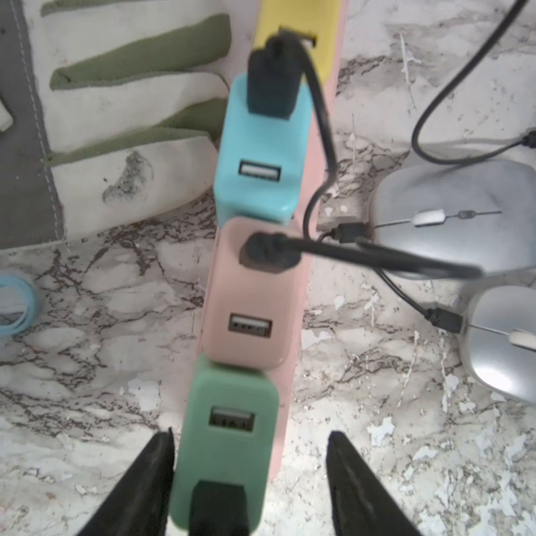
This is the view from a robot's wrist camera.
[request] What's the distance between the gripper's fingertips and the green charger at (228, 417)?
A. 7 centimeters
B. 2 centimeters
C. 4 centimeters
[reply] B.
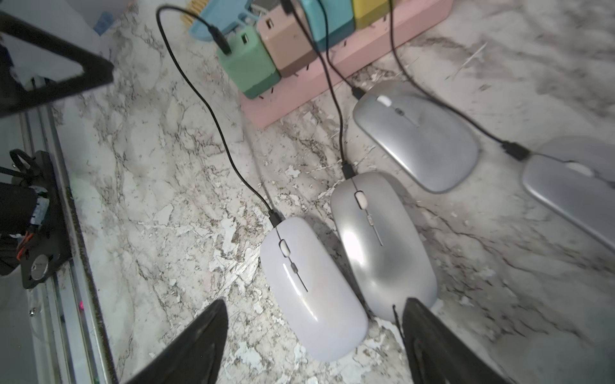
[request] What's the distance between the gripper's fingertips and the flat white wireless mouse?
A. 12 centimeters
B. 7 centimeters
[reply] B.
